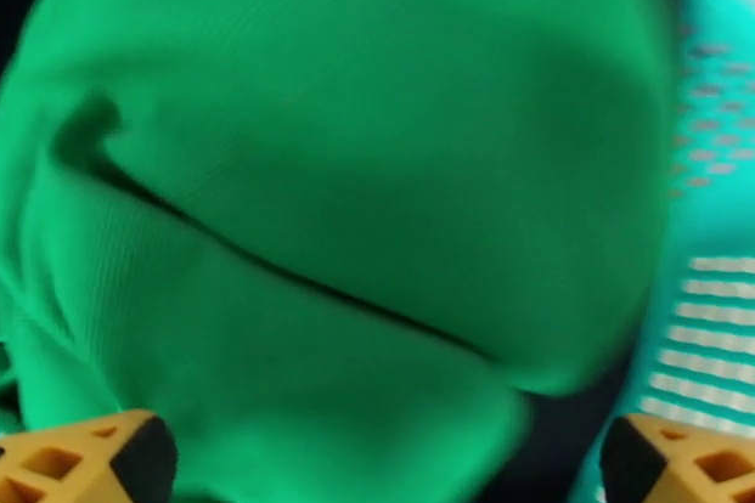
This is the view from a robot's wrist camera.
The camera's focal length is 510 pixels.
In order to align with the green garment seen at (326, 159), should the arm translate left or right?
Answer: left
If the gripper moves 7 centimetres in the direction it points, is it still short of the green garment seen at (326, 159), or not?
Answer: no
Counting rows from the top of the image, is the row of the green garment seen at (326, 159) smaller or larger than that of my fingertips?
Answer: smaller
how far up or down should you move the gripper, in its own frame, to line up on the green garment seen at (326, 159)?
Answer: up 4.7 centimetres
